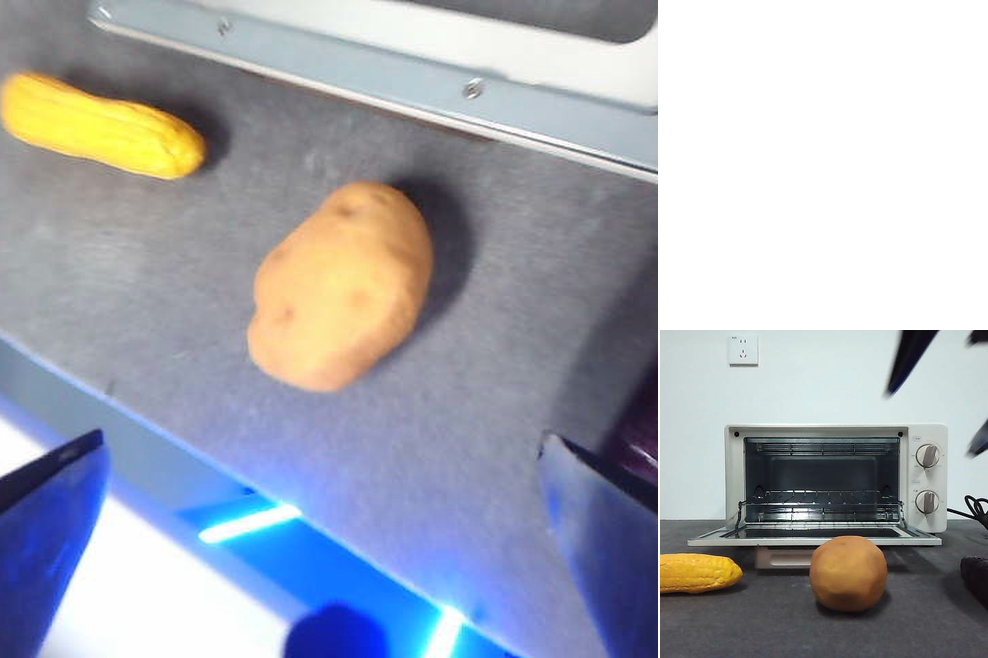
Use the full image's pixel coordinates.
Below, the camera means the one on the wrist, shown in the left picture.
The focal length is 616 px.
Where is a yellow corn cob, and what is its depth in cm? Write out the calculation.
Location: (103, 126)
Edge pixels: (91, 160), (109, 100)
Span in pixels = √((109 − 91)² + (160 − 100)²) = 63 px
True span ≈ 3.3 cm
Distance = focal length × true span / span in pixels = 616 × 3.3 / 63 = 32.3 cm
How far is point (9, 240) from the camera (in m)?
0.39
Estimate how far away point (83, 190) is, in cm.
36.4
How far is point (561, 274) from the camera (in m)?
0.26
